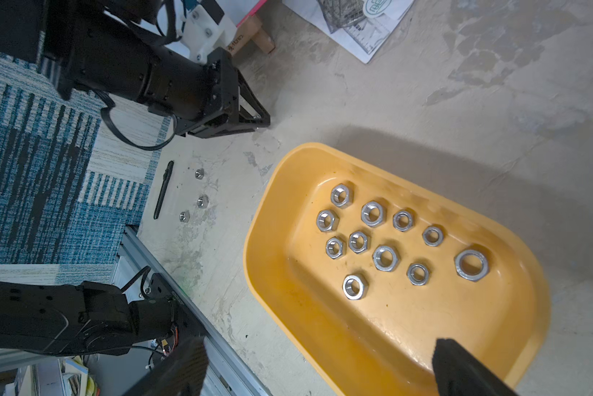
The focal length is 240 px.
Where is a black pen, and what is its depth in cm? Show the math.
Location: (169, 166)
Edges: (154, 219), (171, 160)
Apparent size = √((171 - 154)² + (219 - 160)²) = 61 px
Physical size ≈ 12.9 cm
Distance = focal length × physical size / apparent size = 240 × 12.9 / 61 = 50.8 cm
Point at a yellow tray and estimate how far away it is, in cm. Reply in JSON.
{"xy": [365, 340], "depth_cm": 25.1}
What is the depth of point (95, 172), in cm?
55.8
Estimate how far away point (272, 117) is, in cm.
38.2
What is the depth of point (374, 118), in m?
0.28
